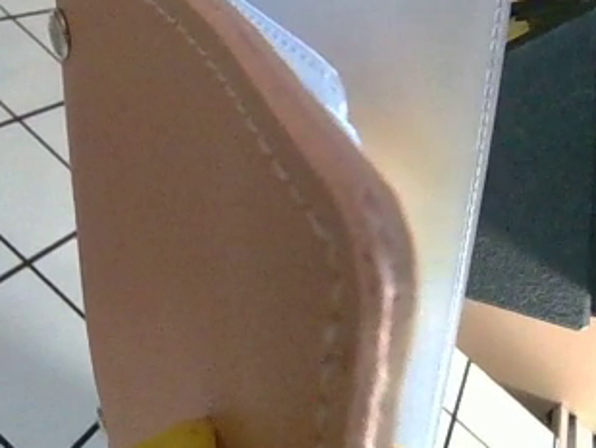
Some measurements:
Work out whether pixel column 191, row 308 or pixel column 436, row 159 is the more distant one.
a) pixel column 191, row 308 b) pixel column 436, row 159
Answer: b
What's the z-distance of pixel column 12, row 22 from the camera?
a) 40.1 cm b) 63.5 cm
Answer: b
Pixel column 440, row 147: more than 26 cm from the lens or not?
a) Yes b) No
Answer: b
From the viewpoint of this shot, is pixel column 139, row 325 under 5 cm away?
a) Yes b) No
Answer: b
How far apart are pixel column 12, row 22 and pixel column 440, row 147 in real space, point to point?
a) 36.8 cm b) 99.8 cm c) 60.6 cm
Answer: c
